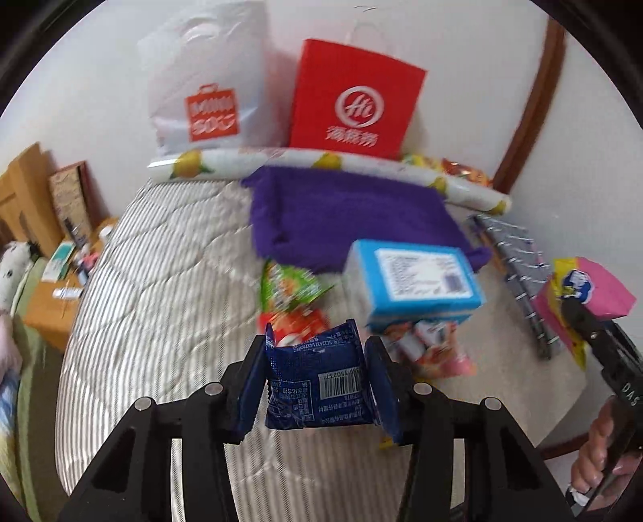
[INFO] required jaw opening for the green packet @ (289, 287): 4 cm
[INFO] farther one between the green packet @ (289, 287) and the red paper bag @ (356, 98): The red paper bag
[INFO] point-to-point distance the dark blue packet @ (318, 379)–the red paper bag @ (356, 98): 44 cm
